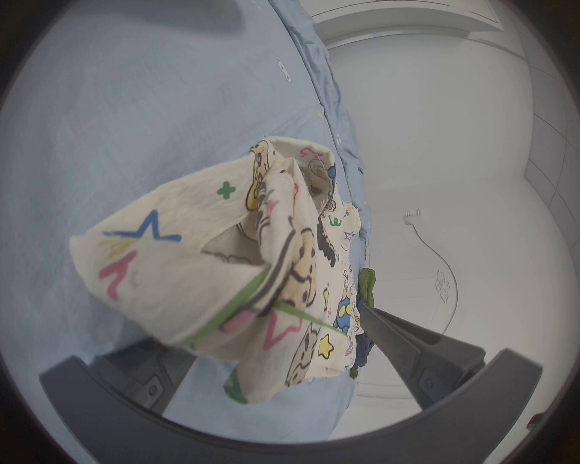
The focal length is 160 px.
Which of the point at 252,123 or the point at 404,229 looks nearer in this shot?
the point at 252,123

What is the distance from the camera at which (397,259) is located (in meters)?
1.01

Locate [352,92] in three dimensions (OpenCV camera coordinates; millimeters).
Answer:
(548, -1225, 1032)

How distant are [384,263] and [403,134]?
123.6cm

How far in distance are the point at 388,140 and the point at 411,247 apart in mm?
1048

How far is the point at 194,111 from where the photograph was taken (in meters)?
0.06

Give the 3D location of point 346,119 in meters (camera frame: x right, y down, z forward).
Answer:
(0.210, -0.418, 0.486)

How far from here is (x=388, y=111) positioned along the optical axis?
3.426ft

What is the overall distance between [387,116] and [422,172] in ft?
2.40

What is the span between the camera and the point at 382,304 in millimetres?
873

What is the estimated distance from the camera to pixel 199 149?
6.8 centimetres

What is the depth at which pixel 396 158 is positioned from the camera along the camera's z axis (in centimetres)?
134.9

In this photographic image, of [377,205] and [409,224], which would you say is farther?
[377,205]

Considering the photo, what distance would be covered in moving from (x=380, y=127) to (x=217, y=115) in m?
1.70

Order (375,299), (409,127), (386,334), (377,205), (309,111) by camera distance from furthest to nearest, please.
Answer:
(377,205) > (409,127) > (375,299) > (309,111) > (386,334)

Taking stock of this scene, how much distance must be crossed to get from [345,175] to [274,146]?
522mm

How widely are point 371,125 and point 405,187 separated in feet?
2.54

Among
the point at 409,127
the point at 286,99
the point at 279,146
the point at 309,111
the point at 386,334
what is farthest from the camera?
the point at 409,127

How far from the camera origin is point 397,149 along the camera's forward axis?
1.27 m

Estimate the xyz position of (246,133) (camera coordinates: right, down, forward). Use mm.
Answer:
(-31, -71, 100)

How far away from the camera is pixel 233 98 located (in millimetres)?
89

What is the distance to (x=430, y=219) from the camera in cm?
107.4

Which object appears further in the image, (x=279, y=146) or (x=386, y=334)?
(x=279, y=146)
